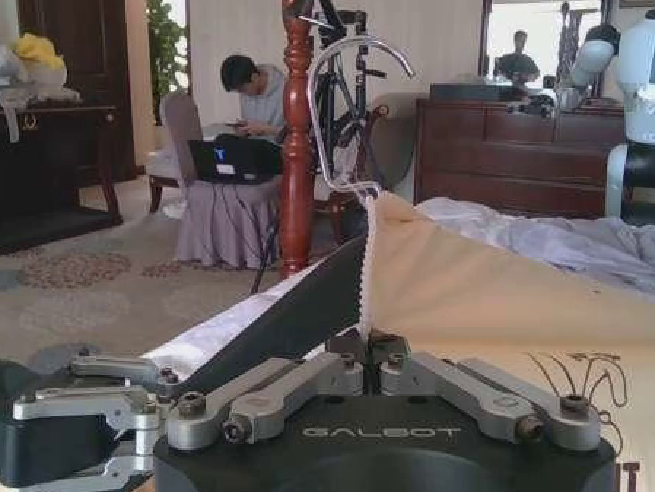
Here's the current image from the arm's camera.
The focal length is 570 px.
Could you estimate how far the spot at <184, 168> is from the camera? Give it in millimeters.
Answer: 3006 millimeters
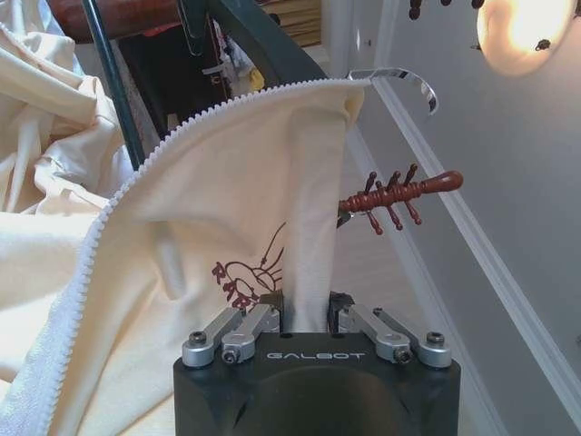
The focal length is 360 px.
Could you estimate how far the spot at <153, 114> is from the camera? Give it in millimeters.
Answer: 3490 millimeters
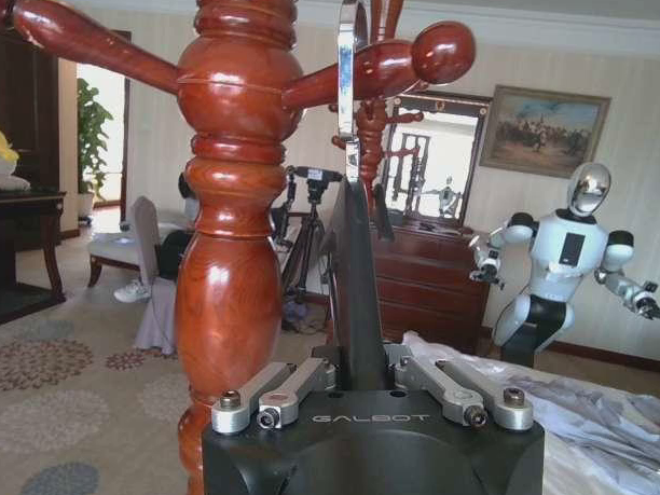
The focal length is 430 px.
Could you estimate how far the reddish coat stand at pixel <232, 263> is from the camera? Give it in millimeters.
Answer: 302 millimeters
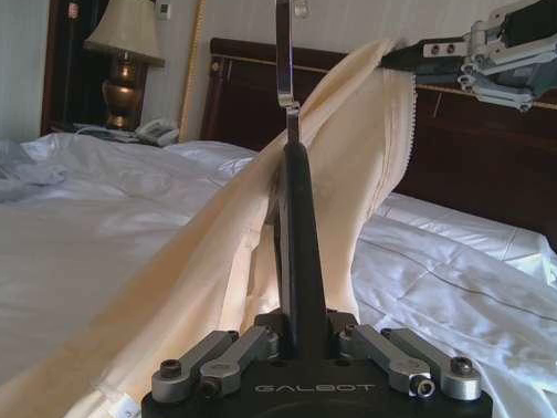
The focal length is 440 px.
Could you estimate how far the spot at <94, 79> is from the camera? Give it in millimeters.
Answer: 3426 millimeters
